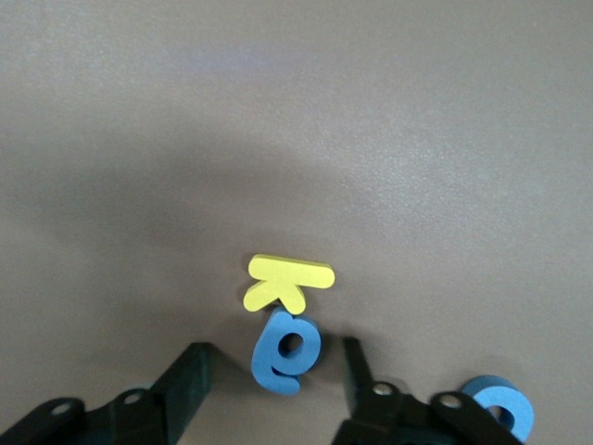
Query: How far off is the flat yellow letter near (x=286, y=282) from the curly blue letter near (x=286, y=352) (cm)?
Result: ~3.3 cm
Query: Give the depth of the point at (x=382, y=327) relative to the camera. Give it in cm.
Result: ~15.1 cm
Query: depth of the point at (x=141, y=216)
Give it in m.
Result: ~0.142 m
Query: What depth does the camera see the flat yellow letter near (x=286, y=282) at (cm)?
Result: ~14.0 cm
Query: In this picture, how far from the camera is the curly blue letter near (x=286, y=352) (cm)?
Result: ~14.9 cm
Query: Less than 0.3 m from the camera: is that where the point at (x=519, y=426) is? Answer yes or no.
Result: yes
